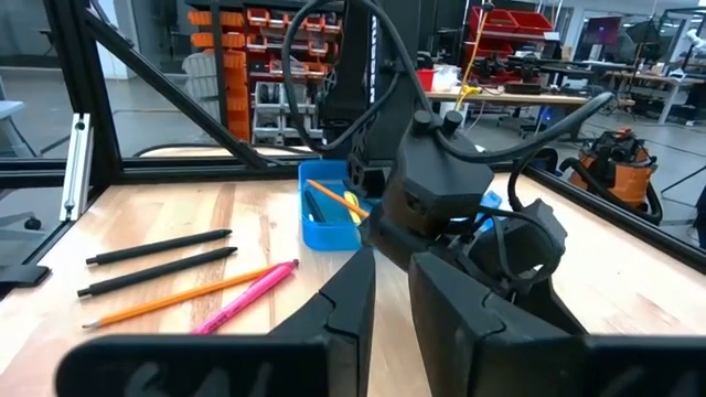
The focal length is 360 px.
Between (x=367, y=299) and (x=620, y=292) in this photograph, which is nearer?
(x=367, y=299)

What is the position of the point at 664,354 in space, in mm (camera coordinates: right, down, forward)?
(30, 15, 35)

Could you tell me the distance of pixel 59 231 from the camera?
41.0 cm

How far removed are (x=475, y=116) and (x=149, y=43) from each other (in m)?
4.045

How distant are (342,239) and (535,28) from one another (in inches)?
165.30

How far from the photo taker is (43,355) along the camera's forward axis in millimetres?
260

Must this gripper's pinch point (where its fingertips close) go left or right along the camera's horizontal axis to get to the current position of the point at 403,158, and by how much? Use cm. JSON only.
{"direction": "right", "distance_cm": 2.2}

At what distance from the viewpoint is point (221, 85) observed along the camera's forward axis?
7.486 feet

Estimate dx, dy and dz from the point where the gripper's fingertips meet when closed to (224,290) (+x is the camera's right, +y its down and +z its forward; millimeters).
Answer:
(-135, 67, 229)

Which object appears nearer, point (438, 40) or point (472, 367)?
point (472, 367)

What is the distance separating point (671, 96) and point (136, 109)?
648.1cm

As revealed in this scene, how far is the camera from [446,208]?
237 millimetres

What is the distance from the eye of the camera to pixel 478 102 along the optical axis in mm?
2321

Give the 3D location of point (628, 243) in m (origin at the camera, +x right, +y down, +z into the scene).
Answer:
(0.360, 0.056, 0.468)

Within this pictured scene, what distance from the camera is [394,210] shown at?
0.258 m

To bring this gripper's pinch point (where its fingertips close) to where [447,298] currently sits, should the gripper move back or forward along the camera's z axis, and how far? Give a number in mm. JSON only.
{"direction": "back", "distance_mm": 36}

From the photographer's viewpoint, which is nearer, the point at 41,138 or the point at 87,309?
the point at 87,309

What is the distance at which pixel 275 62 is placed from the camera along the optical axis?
7.008ft

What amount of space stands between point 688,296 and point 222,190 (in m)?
0.589

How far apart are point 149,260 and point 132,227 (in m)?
0.083

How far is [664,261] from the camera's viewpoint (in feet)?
1.411

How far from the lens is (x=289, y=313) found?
0.316m

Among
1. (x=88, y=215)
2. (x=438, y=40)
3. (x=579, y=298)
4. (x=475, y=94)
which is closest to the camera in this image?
(x=579, y=298)

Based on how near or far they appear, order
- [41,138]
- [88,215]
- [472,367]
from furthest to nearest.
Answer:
1. [41,138]
2. [88,215]
3. [472,367]

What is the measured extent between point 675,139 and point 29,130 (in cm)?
690.6

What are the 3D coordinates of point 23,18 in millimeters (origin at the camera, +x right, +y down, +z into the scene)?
(-4228, -2324, 4542)

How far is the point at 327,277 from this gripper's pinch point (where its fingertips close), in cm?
26.6
